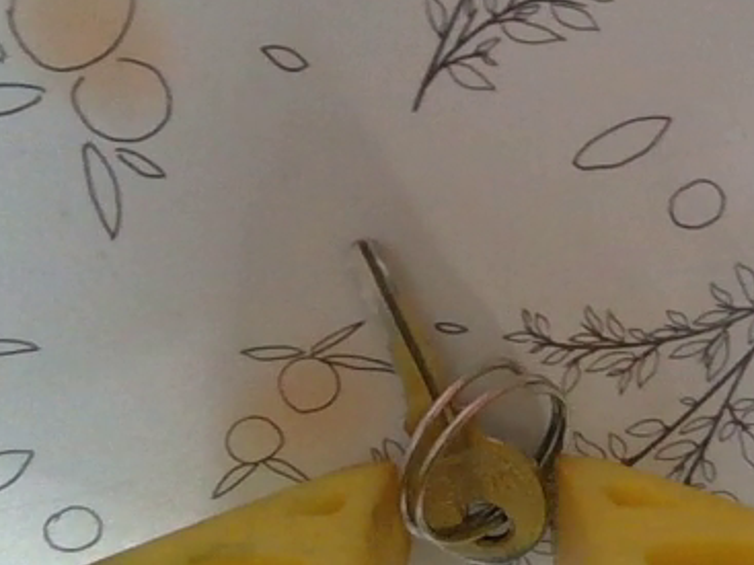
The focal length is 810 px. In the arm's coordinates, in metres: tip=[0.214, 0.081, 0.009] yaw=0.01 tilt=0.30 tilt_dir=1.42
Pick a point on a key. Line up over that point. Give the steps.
Key: at (457, 473)
Where the gripper would land: (476, 500)
Offset right in the picture: about -0.003 m
Offset up in the picture: about 0.005 m
Picture right, in the arm's axes = (cos(yaw), sin(yaw)) = (cos(0.01), sin(0.01)) = (1.000, 0.010)
Picture up, in the arm's axes = (-sin(yaw), cos(yaw)) = (-0.010, 1.000)
Move = offset right * picture right + offset up * picture up = -0.003 * (1.000, 0.010) + 0.005 * (-0.010, 1.000) = (-0.003, 0.005) m
Goal = tip + move = (0.214, 0.081) + (-0.003, 0.005) = (0.211, 0.086) m
Distance to move = sqrt((-0.003)^2 + 0.005^2) = 0.006 m
Lined up already (within 0.02 m)? 0.006 < 0.02, so yes
